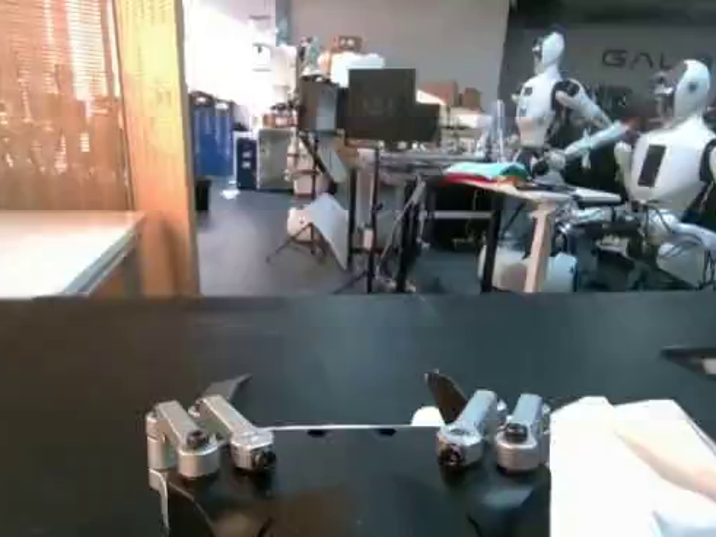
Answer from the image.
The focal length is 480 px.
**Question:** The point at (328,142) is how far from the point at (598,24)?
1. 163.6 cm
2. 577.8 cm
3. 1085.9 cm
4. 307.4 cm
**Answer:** 2.

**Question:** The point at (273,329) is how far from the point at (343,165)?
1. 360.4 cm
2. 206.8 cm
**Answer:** 1.

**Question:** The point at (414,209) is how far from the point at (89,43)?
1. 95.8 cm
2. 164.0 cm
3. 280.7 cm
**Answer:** 2.

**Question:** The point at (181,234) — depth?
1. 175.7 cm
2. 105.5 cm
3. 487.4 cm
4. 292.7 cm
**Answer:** 2.

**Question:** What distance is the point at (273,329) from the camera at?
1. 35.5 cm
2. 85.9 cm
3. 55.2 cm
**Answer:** 3.

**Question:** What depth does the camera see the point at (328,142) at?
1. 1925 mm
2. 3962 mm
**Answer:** 2.

